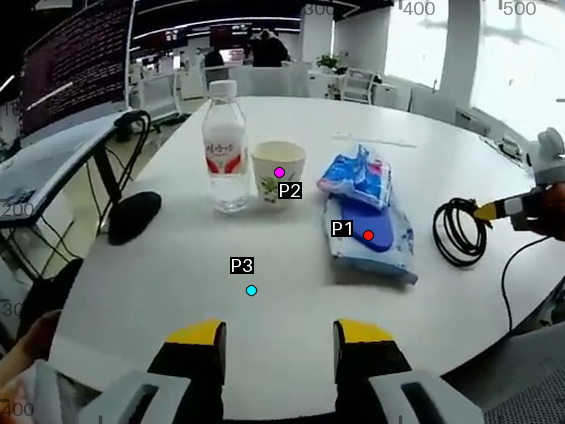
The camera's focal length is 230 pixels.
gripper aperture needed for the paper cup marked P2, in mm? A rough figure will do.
60
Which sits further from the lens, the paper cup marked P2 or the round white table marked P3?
paper cup
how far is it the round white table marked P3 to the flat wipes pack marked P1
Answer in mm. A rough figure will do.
157
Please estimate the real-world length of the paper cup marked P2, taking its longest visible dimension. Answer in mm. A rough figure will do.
94
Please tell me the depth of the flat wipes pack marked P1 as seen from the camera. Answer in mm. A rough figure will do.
275
